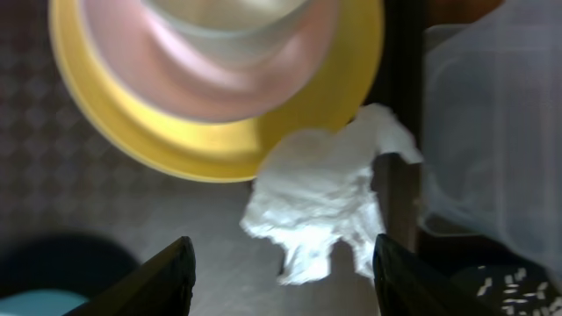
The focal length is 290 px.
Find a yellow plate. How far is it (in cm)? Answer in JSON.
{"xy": [199, 152], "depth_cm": 17.9}
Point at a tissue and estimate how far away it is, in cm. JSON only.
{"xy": [313, 205], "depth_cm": 16.0}
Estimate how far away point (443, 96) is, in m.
0.194
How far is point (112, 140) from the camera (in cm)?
16.1
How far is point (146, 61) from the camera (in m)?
0.149
